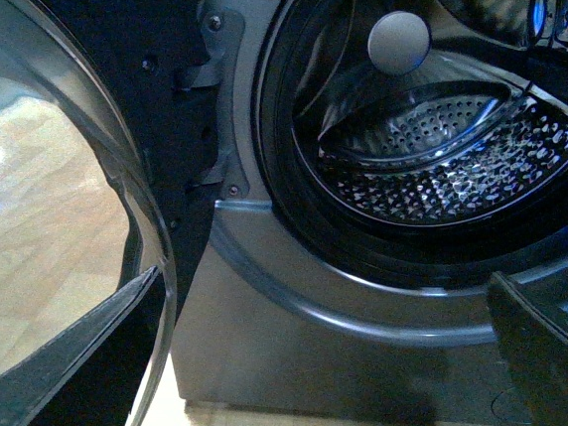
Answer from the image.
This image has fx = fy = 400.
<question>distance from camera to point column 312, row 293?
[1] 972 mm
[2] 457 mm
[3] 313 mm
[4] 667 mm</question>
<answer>2</answer>
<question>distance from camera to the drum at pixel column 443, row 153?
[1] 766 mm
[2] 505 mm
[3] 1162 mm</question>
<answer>1</answer>
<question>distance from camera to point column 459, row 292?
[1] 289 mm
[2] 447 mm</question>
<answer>2</answer>
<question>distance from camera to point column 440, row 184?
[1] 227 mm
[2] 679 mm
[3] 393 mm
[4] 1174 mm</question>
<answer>2</answer>
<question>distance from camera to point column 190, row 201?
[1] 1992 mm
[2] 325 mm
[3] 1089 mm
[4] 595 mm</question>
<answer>2</answer>
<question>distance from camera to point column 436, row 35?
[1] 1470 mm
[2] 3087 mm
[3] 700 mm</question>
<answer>3</answer>
